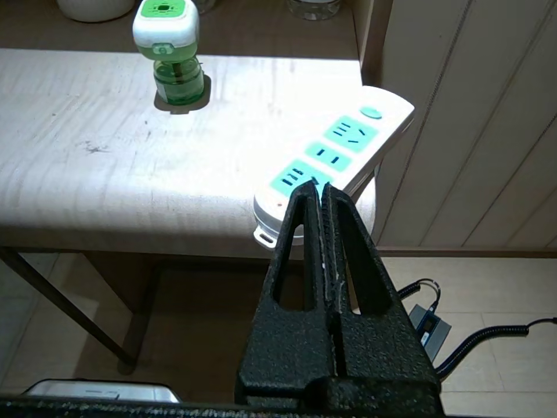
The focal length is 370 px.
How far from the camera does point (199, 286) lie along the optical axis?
1032 millimetres

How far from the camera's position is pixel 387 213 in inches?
37.96

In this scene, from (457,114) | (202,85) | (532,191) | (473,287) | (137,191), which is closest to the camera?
(137,191)

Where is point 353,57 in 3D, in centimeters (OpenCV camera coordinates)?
(8.2, -16.5, 40.9)

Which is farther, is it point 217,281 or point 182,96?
point 217,281

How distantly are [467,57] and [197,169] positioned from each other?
1.747 ft

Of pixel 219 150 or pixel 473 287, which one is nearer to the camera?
pixel 219 150

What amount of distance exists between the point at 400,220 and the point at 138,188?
2.659 feet

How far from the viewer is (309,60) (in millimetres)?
407

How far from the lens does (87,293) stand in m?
1.028

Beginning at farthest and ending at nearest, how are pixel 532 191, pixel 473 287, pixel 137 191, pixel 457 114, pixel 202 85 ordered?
pixel 473 287, pixel 532 191, pixel 457 114, pixel 202 85, pixel 137 191

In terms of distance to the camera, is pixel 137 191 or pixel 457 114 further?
pixel 457 114

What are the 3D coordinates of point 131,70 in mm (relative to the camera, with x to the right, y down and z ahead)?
(-154, -145, 398)

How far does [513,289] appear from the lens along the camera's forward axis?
103.3cm

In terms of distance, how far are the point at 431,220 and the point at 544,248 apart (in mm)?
393

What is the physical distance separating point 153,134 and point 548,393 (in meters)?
1.065

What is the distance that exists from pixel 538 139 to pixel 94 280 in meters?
1.131

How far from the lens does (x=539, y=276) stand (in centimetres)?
105.4

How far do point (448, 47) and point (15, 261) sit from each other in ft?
2.379

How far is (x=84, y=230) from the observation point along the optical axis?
31.2 centimetres

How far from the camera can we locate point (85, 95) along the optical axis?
0.372m

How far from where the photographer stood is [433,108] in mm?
697

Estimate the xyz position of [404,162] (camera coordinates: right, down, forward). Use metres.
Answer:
(0.276, -0.100, 0.814)
